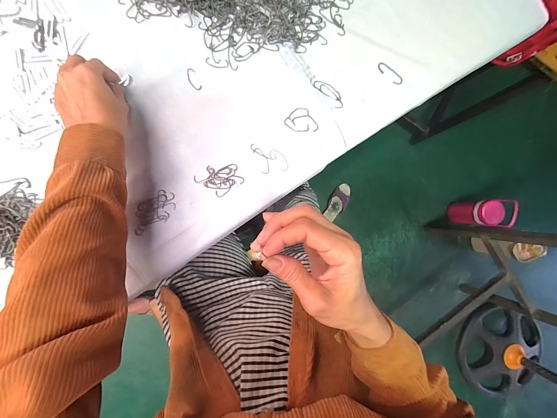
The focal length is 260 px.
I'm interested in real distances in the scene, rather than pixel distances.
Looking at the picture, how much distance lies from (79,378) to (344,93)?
0.465 m

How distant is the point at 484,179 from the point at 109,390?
199.6 centimetres

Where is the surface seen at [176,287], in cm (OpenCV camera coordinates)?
(-17.2, 13.1, 43.2)

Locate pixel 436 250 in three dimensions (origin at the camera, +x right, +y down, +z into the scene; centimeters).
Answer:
(80.2, 21.3, 131.0)

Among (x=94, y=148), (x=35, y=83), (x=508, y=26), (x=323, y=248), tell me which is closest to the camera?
(x=323, y=248)

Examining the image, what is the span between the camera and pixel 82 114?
0.281 m

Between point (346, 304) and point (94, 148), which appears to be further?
point (94, 148)

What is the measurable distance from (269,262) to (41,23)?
1.495 feet

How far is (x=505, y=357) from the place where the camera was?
4.183 feet

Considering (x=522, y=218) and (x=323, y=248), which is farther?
(x=522, y=218)

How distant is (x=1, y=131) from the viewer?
13.41 inches

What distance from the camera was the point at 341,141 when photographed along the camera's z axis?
16.15 inches

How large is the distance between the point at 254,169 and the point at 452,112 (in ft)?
3.639

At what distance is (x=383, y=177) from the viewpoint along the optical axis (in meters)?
1.286

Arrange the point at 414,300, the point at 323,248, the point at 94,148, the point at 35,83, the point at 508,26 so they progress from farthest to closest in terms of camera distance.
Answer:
1. the point at 414,300
2. the point at 508,26
3. the point at 35,83
4. the point at 94,148
5. the point at 323,248

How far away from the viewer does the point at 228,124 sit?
39.0cm

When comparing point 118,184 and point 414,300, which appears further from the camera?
point 414,300

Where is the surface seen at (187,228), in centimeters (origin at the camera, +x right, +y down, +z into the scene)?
(-13.4, 2.9, 37.7)

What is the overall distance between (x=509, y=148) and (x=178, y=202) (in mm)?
1580

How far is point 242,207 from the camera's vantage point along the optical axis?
391 mm

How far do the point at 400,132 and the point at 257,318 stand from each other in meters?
1.214

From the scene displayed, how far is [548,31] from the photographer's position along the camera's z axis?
534 millimetres

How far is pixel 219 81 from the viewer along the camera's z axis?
38.8cm
